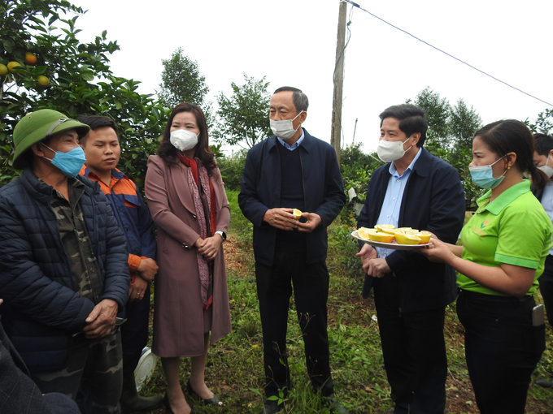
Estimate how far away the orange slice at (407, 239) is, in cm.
186.2
